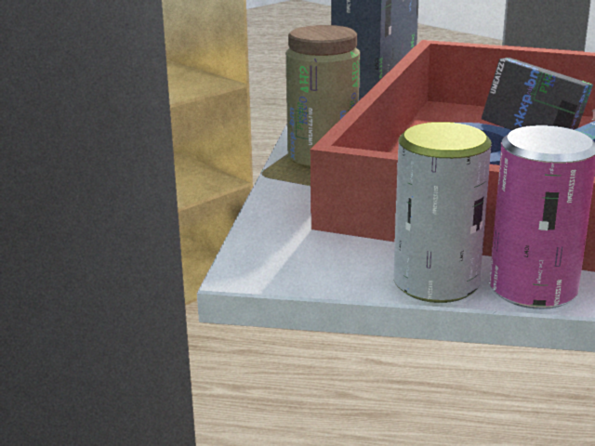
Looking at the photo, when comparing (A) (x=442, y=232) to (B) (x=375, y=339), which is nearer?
(A) (x=442, y=232)

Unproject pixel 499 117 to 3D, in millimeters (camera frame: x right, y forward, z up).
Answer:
(212, 942, 111)

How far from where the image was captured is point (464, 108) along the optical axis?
1.081 m

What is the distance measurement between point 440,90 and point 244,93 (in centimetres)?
88.7

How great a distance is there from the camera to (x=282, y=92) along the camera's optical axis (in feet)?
11.264

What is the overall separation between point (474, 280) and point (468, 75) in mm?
468

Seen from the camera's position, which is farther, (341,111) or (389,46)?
(389,46)

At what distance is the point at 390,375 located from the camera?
1737 millimetres

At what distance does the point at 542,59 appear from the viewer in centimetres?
103.9

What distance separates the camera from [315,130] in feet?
2.926

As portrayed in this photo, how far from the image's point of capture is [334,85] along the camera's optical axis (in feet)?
2.864

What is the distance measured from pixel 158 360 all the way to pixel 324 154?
0.647 m

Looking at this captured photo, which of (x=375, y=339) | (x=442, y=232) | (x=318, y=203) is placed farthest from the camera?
(x=375, y=339)

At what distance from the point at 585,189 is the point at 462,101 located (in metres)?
0.486

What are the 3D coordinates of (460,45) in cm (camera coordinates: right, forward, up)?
(19.4, 106.9, 21.2)

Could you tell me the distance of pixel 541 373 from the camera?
1739mm

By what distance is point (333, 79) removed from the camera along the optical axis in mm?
870

